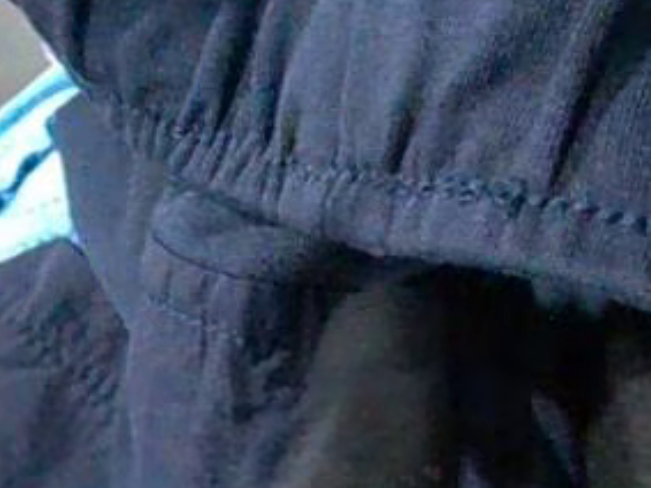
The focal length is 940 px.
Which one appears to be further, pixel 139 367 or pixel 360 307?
pixel 139 367

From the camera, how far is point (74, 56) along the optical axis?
119 millimetres

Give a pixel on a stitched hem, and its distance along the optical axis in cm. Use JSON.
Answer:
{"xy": [481, 176], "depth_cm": 7.7}

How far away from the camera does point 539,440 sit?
0.09 metres

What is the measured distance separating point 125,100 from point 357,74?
41 millimetres

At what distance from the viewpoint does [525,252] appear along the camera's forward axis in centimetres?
7.4

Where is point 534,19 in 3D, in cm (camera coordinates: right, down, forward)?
(1.8, -1.9, 7.8)

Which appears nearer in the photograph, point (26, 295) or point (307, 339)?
point (307, 339)

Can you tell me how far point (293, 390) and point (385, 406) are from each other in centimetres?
3.4

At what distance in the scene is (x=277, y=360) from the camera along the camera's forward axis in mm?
103

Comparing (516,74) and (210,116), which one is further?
(210,116)

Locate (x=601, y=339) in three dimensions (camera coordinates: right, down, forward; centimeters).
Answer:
(2.4, 0.8, 7.9)

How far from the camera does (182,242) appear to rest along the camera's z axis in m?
0.11

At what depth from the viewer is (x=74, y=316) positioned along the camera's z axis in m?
0.17

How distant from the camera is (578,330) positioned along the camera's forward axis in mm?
82

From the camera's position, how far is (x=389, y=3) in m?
0.09

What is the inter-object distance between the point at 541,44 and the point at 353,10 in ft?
0.07
